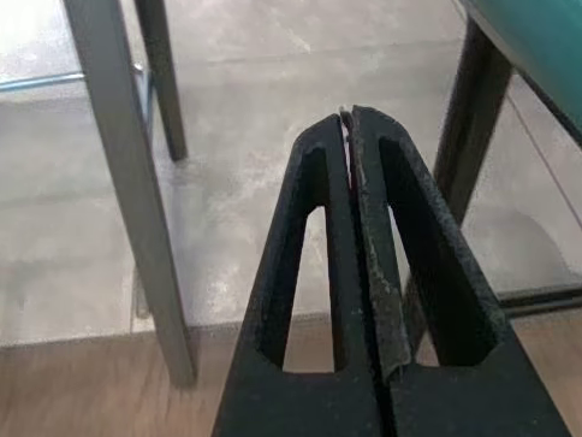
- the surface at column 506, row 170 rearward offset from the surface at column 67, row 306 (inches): 6.1
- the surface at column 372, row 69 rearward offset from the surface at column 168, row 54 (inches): 11.6
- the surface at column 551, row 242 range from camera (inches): 41.5
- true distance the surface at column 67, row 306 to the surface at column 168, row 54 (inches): 14.6
